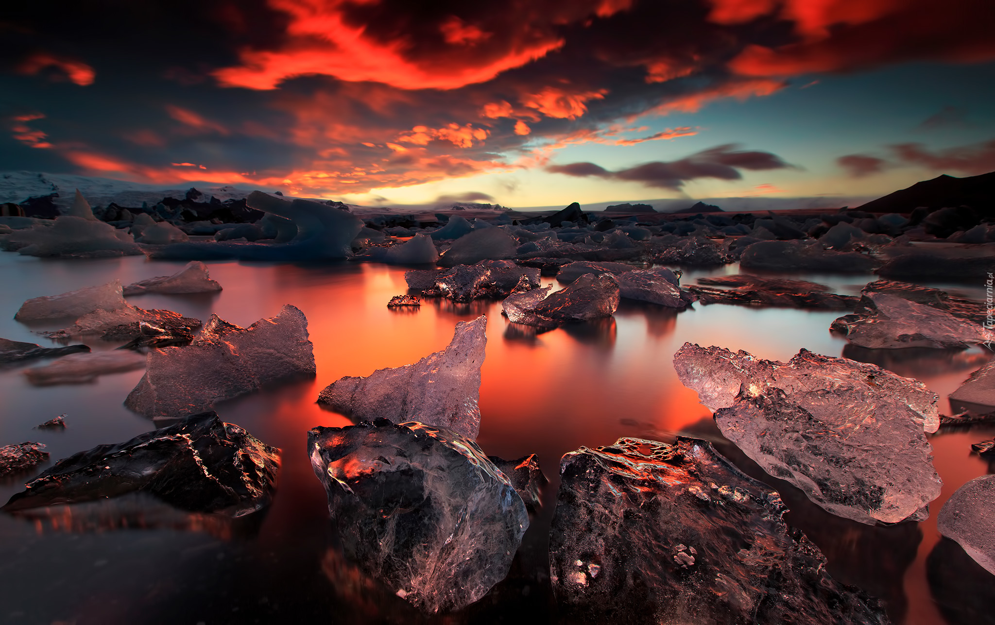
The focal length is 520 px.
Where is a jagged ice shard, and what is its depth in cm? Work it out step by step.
Position in the image: (825, 427)
Edge pixels: (674, 357), (940, 482)
Apparent size = sqrt((940 - 674)^2 + (482 - 357)^2) = 294 px
True size: about 86.1 cm
Distance = focal length * true size / apparent size = 520 * 86.1 / 294 = 152.3 cm
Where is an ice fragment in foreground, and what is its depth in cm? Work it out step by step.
Position in the image: (166, 470)
Edge pixels: (7, 501), (278, 462)
Apparent size = sqrt((278 - 7)^2 + (501 - 462)^2) = 274 px
True size: about 77.1 cm
Distance = focal length * true size / apparent size = 520 * 77.1 / 274 = 146.3 cm
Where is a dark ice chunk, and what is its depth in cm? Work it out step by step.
Position in the image: (419, 509)
Edge pixels: (314, 429), (505, 574)
Apparent size = sqrt((505 - 314)^2 + (574 - 429)^2) = 240 px
True size: about 56.4 cm
Distance = focal length * true size / apparent size = 520 * 56.4 / 240 = 122.2 cm
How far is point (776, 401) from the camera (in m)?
1.583
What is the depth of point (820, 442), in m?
1.475
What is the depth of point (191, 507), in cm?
137.5
